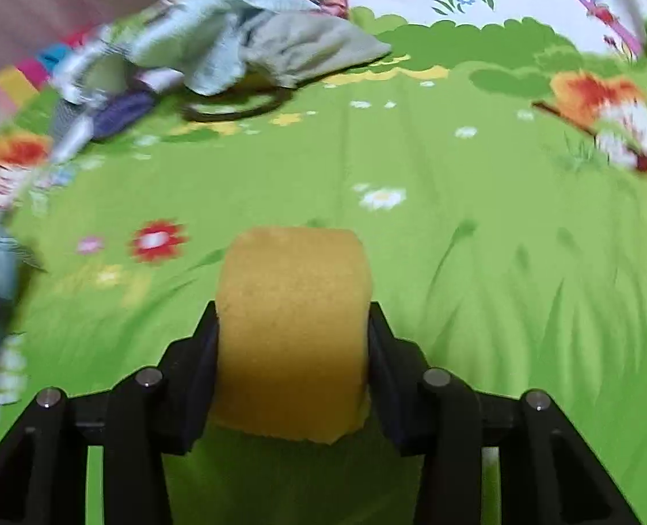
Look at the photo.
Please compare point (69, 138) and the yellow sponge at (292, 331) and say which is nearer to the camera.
yellow sponge at (292, 331)
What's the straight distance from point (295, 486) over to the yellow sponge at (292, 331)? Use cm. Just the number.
6.1
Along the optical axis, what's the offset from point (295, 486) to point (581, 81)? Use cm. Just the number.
10.3
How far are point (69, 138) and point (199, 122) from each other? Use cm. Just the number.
15.9
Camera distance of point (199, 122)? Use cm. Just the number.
25.7
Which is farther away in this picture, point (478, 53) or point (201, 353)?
point (478, 53)
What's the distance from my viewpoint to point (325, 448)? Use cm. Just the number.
11.3
